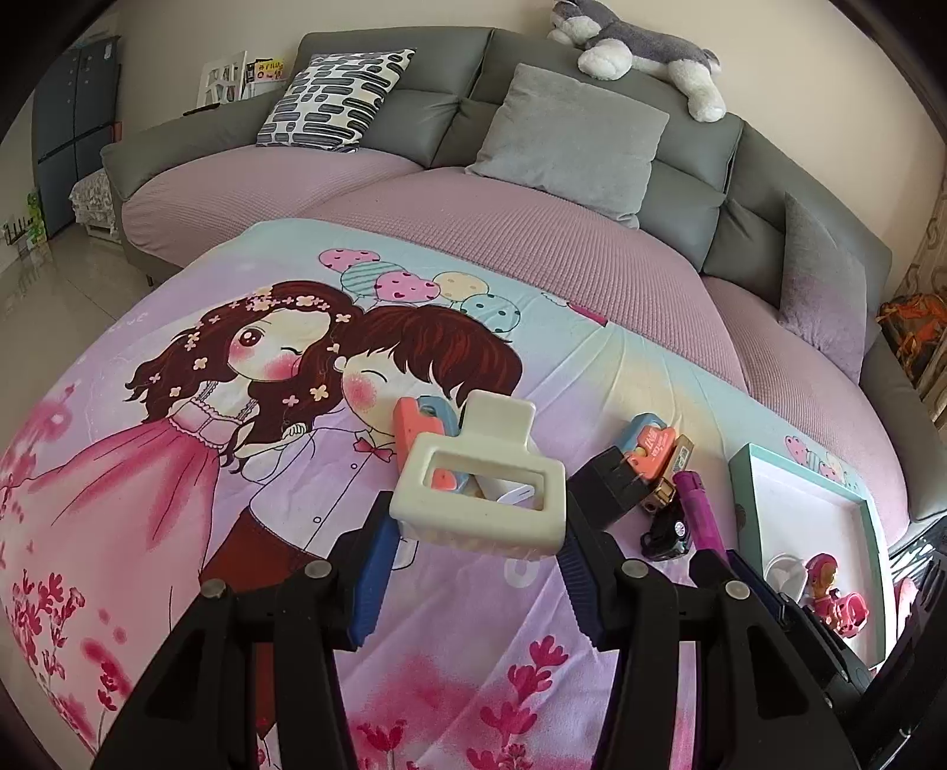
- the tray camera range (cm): 25.7
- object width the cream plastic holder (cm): 4.9
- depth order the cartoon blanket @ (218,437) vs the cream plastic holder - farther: cartoon blanket
